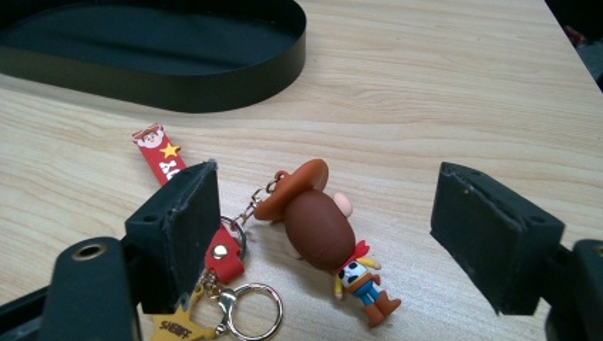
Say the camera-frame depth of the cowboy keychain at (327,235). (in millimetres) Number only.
125

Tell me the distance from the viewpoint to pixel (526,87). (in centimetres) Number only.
23.9

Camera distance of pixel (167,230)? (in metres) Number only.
0.065

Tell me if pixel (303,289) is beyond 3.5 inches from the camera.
yes

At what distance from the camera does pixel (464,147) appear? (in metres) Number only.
0.194

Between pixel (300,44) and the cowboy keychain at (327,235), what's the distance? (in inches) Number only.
6.2

